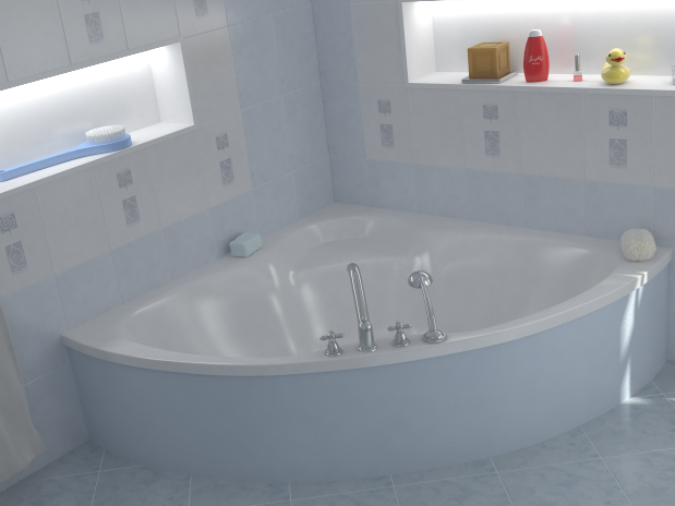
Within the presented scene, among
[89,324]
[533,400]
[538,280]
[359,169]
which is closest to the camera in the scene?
[533,400]

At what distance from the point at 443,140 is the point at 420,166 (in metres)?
0.17

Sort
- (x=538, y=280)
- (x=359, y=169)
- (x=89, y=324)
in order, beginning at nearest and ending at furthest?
1. (x=89, y=324)
2. (x=538, y=280)
3. (x=359, y=169)

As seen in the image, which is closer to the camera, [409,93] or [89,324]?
[89,324]

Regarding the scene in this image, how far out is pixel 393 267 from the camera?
397cm

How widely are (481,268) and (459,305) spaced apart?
170 millimetres

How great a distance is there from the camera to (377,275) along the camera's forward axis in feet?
13.0

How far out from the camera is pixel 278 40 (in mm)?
4036

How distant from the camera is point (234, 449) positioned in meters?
3.15

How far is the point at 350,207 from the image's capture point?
4362 millimetres

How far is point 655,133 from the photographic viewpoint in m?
3.40

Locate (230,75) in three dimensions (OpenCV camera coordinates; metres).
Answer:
(-0.43, -0.70, 3.85)

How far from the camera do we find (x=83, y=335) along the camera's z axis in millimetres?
3356

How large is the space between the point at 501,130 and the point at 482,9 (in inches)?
19.5

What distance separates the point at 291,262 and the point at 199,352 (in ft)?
1.89

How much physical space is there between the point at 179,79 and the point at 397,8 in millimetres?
913

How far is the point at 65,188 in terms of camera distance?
131 inches

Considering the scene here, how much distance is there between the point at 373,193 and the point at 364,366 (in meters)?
1.45

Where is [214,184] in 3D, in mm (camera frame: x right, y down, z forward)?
(-494, -273, 3867)

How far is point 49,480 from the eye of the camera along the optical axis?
10.9 ft

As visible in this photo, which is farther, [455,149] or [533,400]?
[455,149]

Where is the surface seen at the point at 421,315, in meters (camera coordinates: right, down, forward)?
(0.34, 0.25, 3.92)

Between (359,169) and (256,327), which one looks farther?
(359,169)
